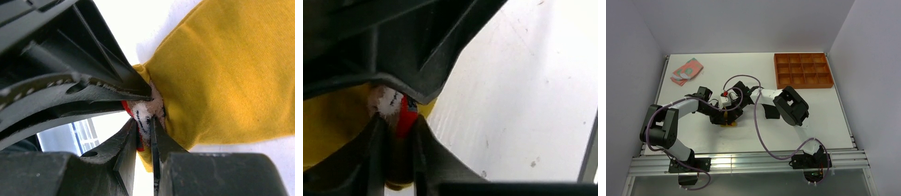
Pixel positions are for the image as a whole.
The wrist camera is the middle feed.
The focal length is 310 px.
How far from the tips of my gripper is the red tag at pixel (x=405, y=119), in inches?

0.8 in away.

